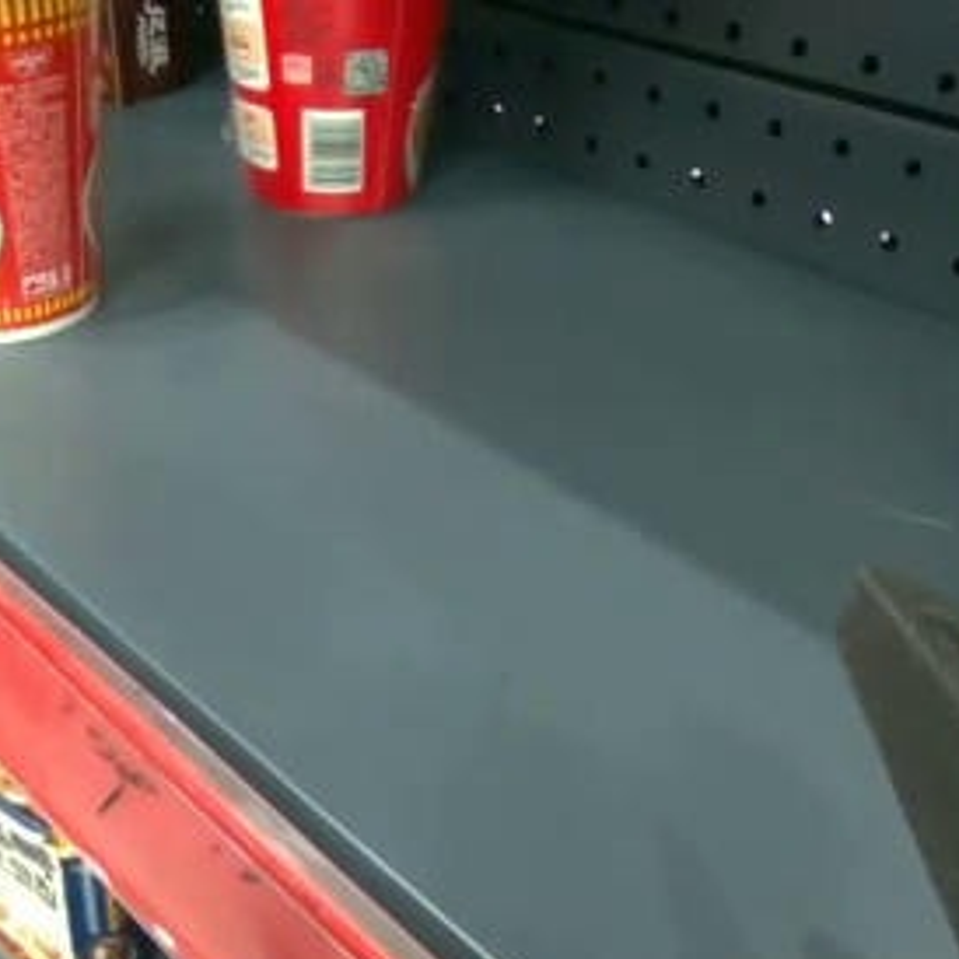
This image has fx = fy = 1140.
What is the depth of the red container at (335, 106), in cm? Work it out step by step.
Actual size ≈ 7.1 cm
Endpoints: (236, 106), (428, 106)
Apparent size = 428 − 236 = 192 px
Distance = focal length × actual size / apparent size = 1140 × 7.1 / 192 = 42.2 cm
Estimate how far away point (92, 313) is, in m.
0.391
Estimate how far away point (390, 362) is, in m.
0.373
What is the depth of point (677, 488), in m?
0.323
